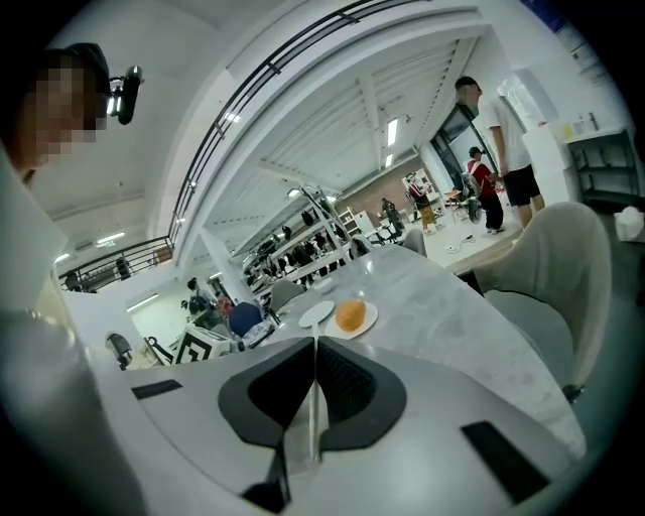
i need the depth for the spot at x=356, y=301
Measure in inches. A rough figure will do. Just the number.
15
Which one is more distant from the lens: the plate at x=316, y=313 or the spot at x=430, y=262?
plate at x=316, y=313
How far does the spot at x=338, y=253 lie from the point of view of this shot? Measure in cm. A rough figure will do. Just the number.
187
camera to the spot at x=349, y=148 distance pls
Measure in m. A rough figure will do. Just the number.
3.15
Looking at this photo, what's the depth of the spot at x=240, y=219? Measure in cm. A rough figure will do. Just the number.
377
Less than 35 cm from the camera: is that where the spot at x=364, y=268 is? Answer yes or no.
no
